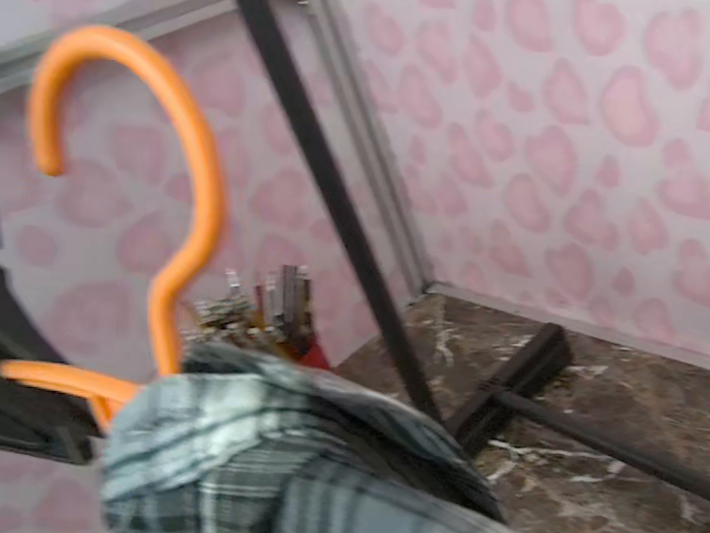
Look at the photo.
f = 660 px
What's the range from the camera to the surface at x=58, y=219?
79.9 cm
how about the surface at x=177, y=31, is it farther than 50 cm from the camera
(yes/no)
yes
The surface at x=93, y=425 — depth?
25.3 cm
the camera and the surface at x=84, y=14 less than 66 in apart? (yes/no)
yes
